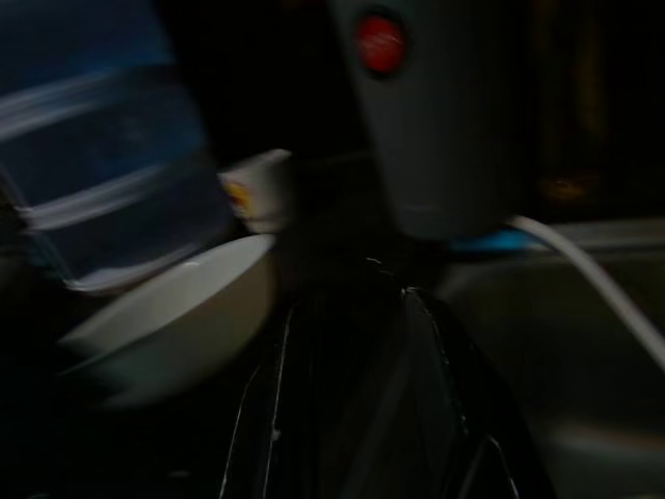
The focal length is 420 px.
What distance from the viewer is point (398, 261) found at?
33.3cm

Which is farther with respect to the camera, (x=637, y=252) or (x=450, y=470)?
(x=637, y=252)

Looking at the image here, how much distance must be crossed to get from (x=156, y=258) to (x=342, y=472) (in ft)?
1.19

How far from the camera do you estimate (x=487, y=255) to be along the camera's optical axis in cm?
34.8

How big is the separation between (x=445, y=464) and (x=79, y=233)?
20.40 inches

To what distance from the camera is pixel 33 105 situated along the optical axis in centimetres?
42.7

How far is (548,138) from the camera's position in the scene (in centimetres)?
32.2

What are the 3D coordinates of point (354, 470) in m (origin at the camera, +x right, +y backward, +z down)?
(0.011, -0.209, 0.116)

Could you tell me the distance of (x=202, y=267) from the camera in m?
0.34

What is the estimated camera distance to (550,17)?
0.28 meters

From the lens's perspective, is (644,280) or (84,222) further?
(84,222)

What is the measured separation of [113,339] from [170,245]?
0.20m

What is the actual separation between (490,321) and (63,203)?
1.477 ft

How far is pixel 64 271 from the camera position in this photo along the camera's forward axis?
1.628 ft

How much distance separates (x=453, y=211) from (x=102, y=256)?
407 millimetres

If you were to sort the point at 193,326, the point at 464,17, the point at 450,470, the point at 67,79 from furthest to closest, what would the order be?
the point at 67,79 > the point at 464,17 > the point at 193,326 > the point at 450,470

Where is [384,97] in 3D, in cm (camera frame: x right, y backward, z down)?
(3.8, -30.5, -10.4)

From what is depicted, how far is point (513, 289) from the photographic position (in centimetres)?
33.0

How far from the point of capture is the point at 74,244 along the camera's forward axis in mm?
483

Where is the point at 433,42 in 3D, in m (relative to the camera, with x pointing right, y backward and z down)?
(0.066, -0.273, -0.129)

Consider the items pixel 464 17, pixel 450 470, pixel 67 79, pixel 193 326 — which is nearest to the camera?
pixel 450 470

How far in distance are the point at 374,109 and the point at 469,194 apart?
9.7cm

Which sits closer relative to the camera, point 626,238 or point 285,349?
point 285,349
